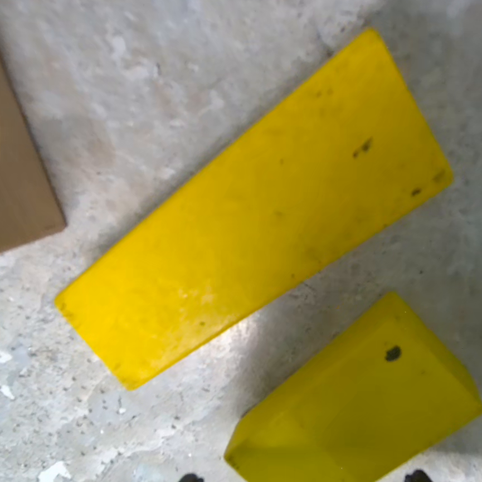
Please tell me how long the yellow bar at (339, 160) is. around 8.8 cm
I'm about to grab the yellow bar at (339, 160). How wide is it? around 2.9 cm
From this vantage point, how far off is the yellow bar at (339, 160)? around 7.2 cm
